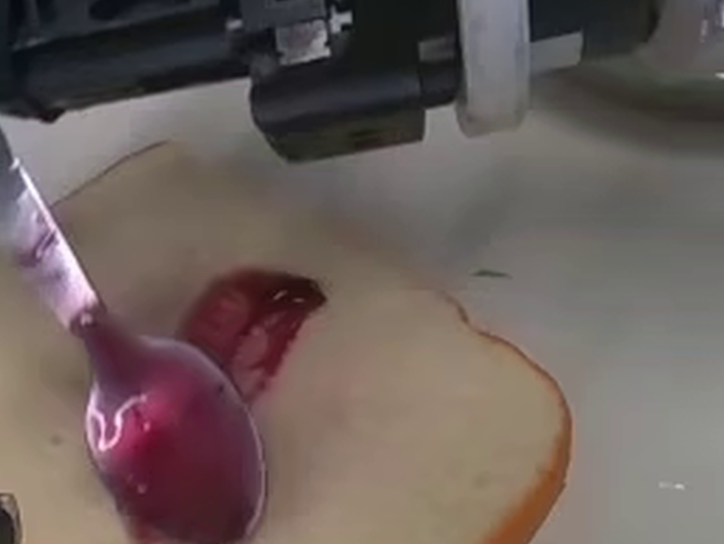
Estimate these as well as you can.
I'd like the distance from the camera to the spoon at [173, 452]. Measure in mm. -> 183 mm
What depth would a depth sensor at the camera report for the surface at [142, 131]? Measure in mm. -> 299 mm
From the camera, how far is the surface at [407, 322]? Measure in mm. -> 227 mm
